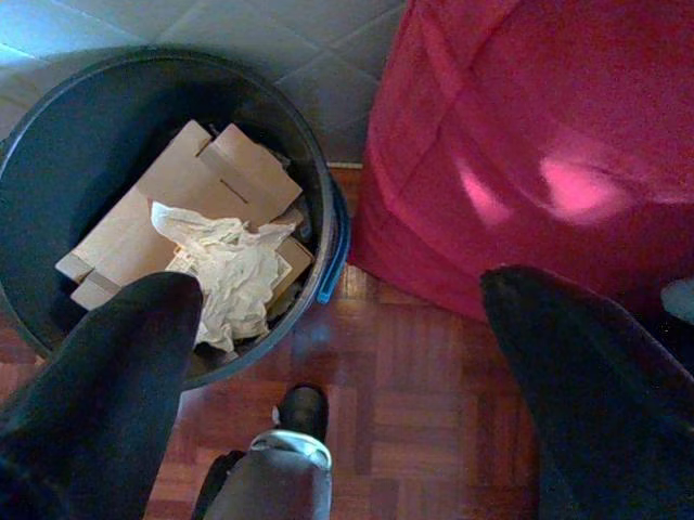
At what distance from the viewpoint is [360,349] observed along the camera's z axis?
2.074 feet

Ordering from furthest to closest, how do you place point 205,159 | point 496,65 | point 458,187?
point 205,159, point 458,187, point 496,65

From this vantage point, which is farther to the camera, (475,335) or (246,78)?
(475,335)

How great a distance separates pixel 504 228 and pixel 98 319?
0.872ft

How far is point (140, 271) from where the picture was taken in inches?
19.00

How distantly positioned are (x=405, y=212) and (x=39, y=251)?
345 millimetres

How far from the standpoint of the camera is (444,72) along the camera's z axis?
0.20 metres

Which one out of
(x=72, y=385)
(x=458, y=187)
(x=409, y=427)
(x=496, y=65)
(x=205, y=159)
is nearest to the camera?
(x=72, y=385)

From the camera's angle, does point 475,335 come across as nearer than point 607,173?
No

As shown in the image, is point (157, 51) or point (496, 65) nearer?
point (496, 65)

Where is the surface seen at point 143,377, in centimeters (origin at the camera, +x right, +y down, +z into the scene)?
(-3.3, 2.0, 7.2)

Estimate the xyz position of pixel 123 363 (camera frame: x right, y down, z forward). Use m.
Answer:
(-0.034, 0.017, 0.067)

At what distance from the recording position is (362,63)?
0.39m

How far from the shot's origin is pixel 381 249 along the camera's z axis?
19.06 inches

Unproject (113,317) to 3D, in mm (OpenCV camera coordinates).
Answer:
(-39, 11, 74)

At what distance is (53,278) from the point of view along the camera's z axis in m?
0.42

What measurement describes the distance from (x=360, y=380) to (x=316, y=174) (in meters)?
0.36

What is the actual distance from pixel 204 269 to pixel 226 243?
3.7 cm

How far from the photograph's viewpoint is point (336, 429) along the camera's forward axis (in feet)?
2.04

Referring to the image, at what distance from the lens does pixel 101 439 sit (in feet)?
0.20

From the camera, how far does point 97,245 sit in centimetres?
46.3

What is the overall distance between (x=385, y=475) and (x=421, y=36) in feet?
1.91

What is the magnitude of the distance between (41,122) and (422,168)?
34.8 cm
